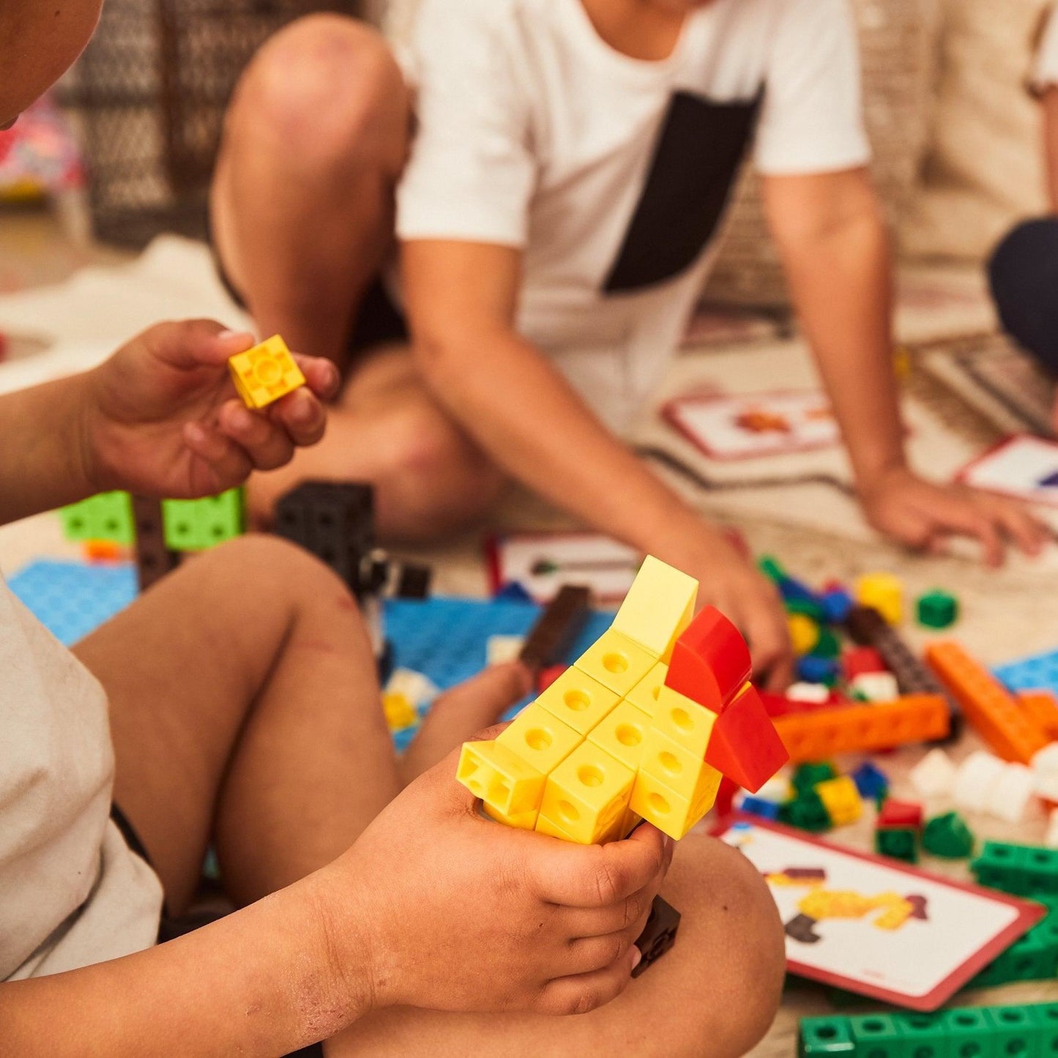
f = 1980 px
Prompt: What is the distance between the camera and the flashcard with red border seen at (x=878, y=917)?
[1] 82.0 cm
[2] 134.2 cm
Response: [1] 82.0 cm

